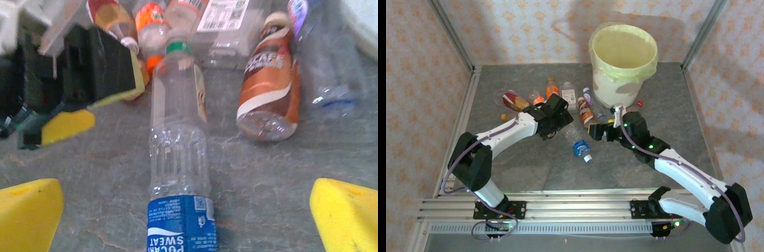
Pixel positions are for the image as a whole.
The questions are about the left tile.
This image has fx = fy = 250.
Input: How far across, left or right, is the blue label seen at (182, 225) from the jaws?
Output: 3 mm to the left
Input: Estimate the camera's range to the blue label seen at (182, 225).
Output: 204 mm
